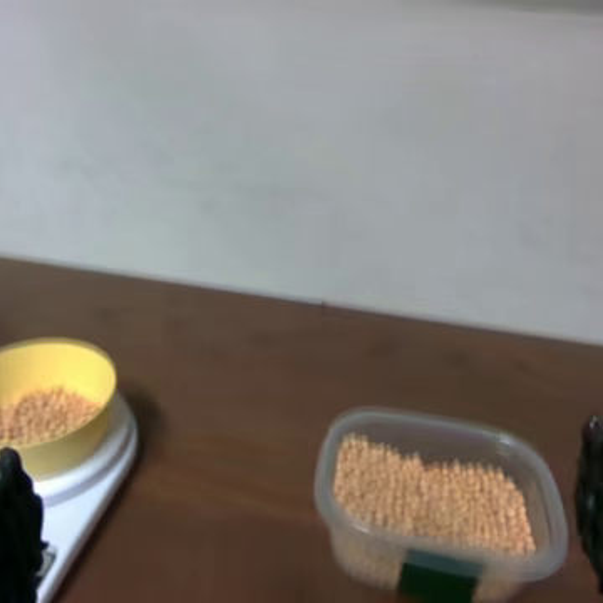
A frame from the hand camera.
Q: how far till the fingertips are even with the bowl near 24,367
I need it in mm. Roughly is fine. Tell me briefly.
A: Estimated 306 mm.
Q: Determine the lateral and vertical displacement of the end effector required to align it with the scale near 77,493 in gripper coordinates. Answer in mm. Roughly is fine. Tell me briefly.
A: Move 154 mm left and 219 mm down.
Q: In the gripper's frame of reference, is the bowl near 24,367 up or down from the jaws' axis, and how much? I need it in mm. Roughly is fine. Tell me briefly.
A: It's 164 mm down in the gripper's frame.
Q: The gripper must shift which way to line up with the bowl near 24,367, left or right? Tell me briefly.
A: The bowl near 24,367? left.
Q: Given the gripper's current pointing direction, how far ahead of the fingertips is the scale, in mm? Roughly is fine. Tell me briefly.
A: About 224 mm along the axis.
